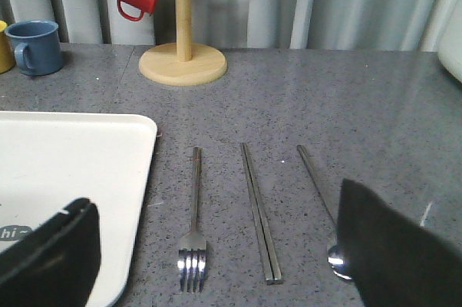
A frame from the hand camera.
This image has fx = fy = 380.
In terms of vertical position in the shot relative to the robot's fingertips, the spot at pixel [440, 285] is further down.
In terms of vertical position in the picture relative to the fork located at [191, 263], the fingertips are further up.
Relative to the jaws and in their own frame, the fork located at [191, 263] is 0.024 m left, 0.159 m down and 0.163 m forward.
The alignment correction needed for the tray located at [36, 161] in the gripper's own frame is 0.204 m left and 0.124 m down.
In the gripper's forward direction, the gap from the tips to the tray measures 0.283 m.
